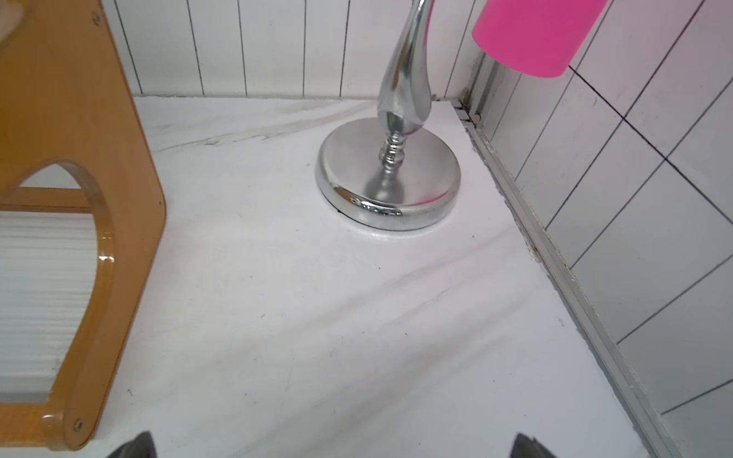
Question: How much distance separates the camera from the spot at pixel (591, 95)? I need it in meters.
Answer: approx. 0.39m

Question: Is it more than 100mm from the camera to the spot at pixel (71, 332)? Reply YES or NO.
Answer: YES

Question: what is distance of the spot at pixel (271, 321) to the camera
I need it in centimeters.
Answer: approx. 27cm

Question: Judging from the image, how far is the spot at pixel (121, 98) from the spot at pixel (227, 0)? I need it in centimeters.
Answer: approx. 25cm

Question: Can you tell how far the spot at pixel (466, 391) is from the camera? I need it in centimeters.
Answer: approx. 26cm

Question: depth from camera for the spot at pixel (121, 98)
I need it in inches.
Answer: approx. 9in

